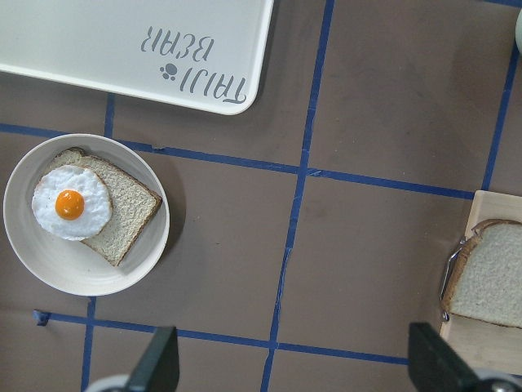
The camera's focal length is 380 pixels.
- Suppose two grippers wait at opposite side edges of the image. Which one, right or left, has the longer reach to the plate at (66,265)?
Options: left | right
- right
- Moving the plate at (66,265) away from the photo's centre by pushing: which side is the pusher on, right or left?
Options: right | left
- right
